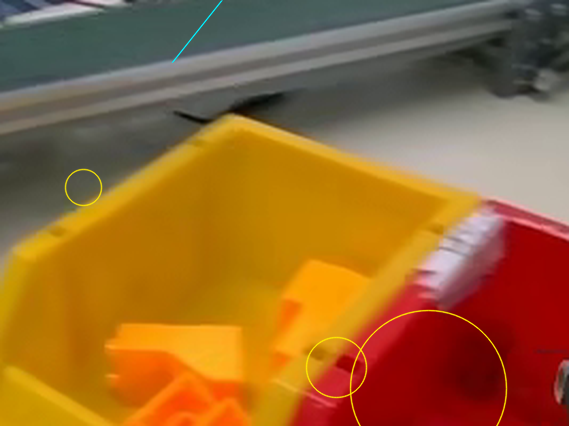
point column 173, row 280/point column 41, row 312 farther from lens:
point column 173, row 280
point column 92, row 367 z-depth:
32 cm
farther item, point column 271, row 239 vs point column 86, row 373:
point column 271, row 239
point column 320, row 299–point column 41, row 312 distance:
11 cm
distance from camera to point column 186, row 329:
32 cm
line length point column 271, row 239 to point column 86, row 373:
11 cm
